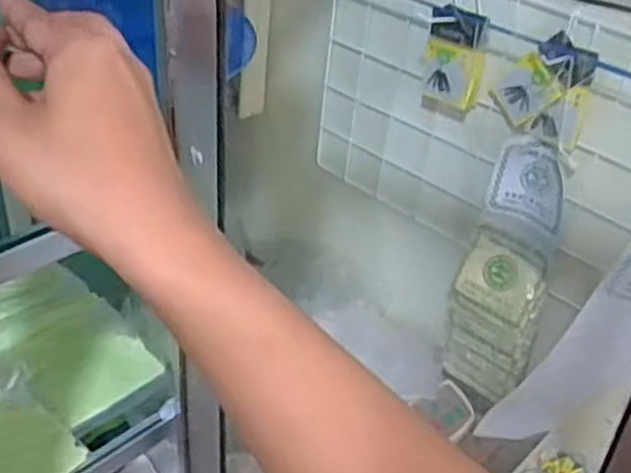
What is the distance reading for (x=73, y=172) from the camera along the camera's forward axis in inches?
12.03

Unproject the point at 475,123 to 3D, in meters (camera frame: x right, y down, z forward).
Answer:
(0.164, -0.117, 0.797)

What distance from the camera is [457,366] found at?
920mm

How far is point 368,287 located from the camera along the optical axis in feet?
3.201

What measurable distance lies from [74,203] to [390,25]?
58.8 centimetres

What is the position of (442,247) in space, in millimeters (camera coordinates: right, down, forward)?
(144, 12, 883)

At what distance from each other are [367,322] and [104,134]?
0.694m

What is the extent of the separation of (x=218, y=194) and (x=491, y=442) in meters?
0.611

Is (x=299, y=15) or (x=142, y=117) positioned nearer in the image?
(x=142, y=117)

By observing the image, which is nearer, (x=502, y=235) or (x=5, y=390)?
(x=5, y=390)

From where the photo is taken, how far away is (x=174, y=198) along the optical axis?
315mm

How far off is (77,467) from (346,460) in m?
0.316

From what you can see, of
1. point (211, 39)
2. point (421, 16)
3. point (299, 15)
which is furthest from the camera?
point (299, 15)

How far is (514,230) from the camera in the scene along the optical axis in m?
0.811

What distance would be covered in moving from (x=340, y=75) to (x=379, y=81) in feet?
0.177

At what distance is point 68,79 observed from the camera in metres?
0.314

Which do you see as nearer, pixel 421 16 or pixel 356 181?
pixel 421 16

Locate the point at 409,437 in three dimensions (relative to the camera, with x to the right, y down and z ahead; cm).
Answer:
(3.8, 8.2, 32.0)

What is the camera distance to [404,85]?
0.847 meters

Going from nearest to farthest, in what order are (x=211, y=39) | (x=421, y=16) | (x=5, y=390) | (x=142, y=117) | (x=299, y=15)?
(x=142, y=117) → (x=211, y=39) → (x=5, y=390) → (x=421, y=16) → (x=299, y=15)

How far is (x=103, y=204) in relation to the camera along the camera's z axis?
1.001 ft

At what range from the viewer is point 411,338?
955mm

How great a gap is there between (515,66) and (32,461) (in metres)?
0.535
